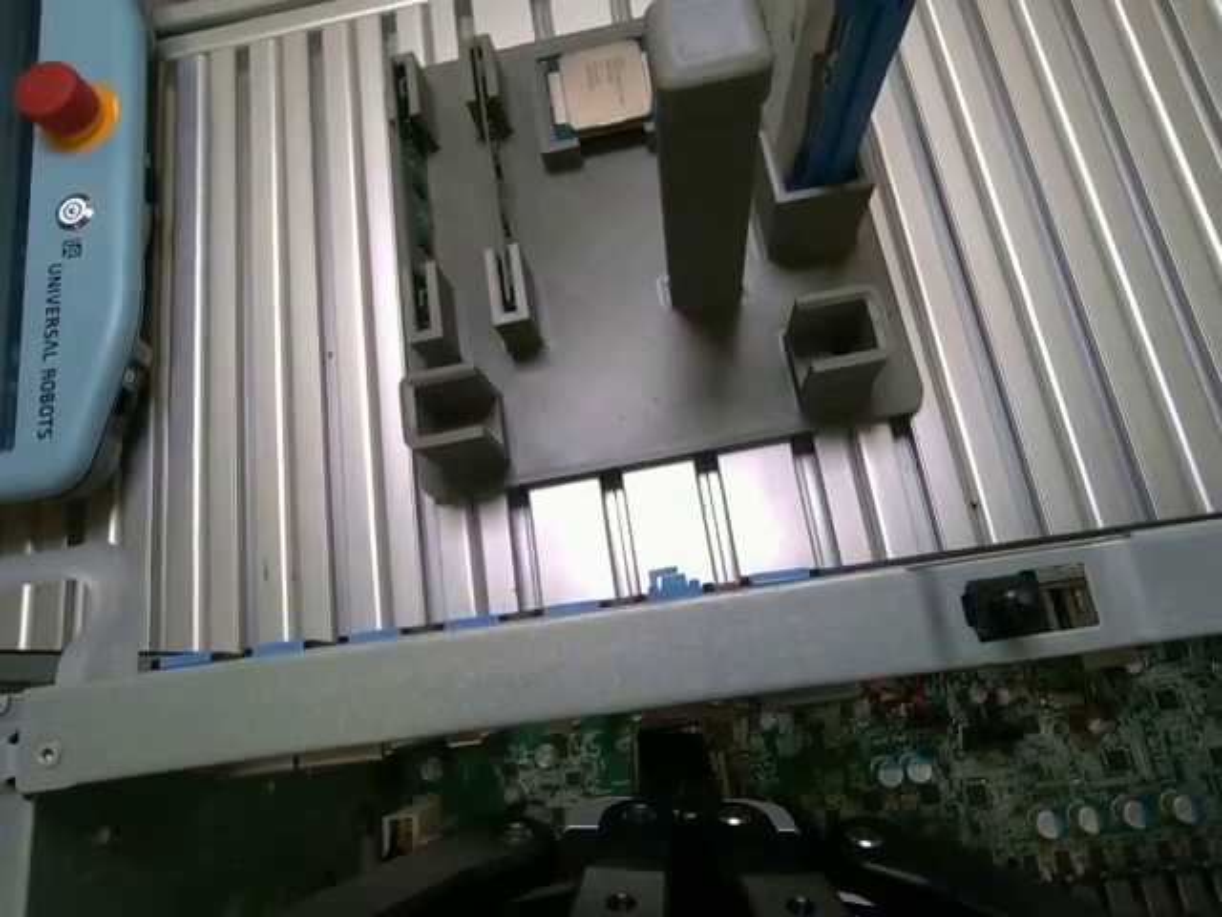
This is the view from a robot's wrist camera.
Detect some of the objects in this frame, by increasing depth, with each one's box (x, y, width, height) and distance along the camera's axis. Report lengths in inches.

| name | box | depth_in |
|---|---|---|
| grey metal bar | [17, 518, 1205, 275] | 4.6 |
| green circuit board | [401, 640, 821, 241] | 9.6 |
| grey metal bar | [353, 17, 71, 608] | 12.3 |
| grey metal bar | [874, 75, 161, 468] | 12.6 |
| grey metal bar | [189, 50, 57, 600] | 12.8 |
| grey metal bar | [281, 32, 53, 606] | 13.1 |
| grey metal bar | [246, 40, 54, 602] | 13.2 |
| cpu processor chip | [554, 40, 97, 94] | 13.3 |

